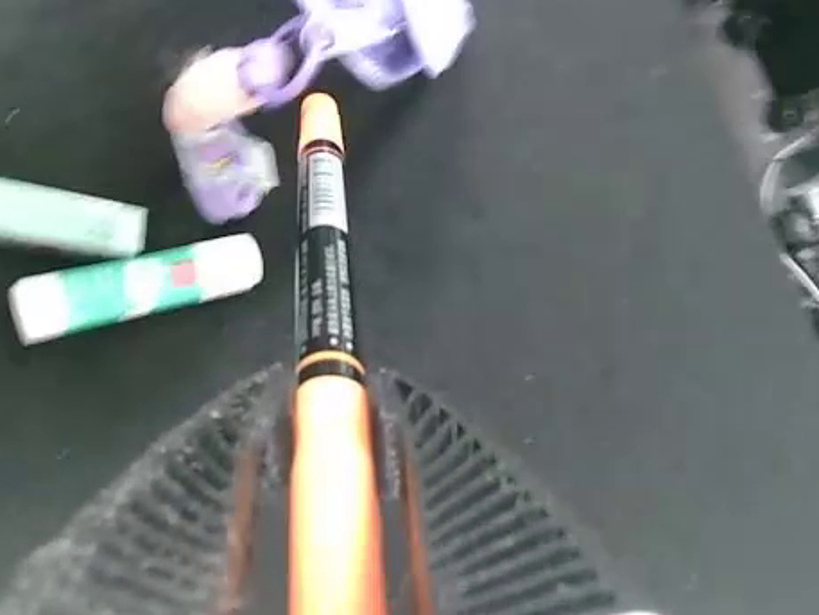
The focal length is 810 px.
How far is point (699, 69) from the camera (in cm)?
45.8
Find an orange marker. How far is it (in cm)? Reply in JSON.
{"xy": [337, 610], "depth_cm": 10.6}
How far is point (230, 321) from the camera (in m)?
0.314
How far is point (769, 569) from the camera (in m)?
0.432
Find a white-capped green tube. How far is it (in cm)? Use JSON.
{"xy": [103, 294], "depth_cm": 27.9}
